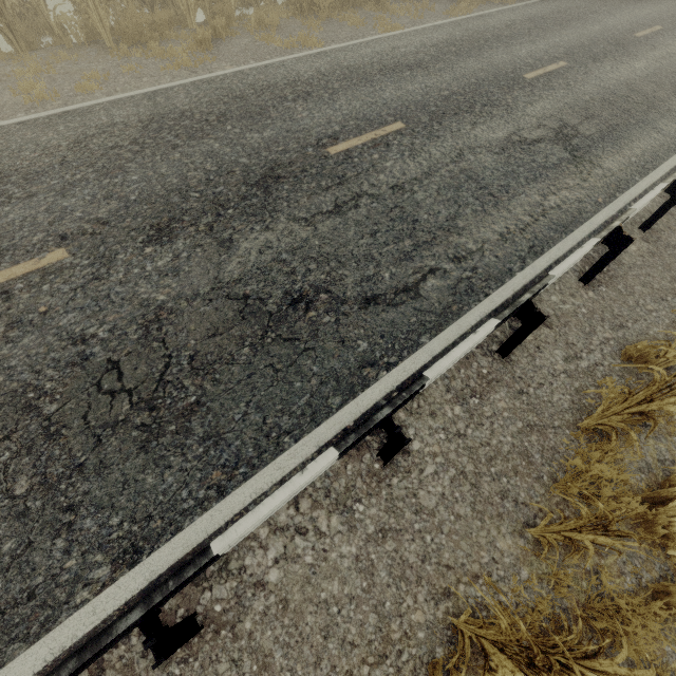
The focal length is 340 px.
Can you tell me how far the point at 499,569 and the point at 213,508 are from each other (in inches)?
102

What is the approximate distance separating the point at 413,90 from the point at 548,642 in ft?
28.5

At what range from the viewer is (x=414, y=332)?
4.07 m

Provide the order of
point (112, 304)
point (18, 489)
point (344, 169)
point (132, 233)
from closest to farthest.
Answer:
point (18, 489) → point (112, 304) → point (132, 233) → point (344, 169)

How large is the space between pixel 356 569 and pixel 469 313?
10.2 ft

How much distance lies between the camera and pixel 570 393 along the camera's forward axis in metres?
4.01

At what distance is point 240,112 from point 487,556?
24.6 ft

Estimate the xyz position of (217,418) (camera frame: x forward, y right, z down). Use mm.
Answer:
(3309, -1184, 791)

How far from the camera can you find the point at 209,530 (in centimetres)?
287

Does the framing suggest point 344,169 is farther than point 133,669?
Yes

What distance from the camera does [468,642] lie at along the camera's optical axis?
2.42 m

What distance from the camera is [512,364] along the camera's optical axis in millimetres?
4148

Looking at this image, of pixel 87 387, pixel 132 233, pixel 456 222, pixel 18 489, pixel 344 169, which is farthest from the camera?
pixel 344 169

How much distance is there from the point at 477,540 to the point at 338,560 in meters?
1.31

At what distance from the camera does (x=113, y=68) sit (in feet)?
23.4

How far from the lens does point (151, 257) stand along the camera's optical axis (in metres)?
4.19

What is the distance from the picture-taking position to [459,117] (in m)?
6.65

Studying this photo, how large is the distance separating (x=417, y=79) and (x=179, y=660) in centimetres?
987

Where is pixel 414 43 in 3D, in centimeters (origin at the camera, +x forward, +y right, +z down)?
(858, 194, -747)

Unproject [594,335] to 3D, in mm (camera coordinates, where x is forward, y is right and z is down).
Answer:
(4488, 3401, -35)

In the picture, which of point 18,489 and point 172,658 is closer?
point 172,658

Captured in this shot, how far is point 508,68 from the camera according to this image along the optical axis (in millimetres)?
8102

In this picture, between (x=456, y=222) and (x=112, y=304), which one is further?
(x=456, y=222)
